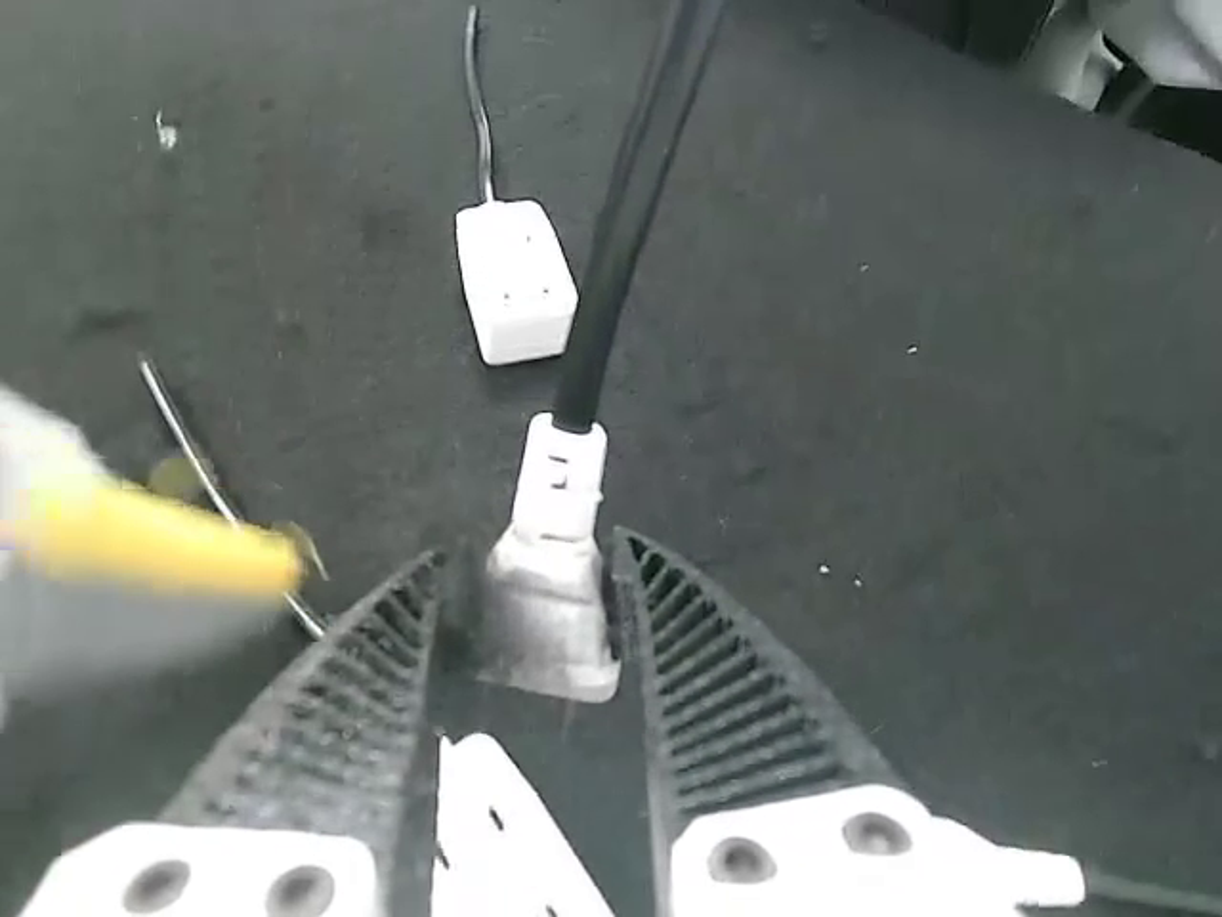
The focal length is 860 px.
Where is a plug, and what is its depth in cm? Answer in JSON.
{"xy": [541, 629], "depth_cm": 12.7}
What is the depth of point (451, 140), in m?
0.308
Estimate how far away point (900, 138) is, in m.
0.331
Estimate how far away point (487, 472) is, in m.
0.232
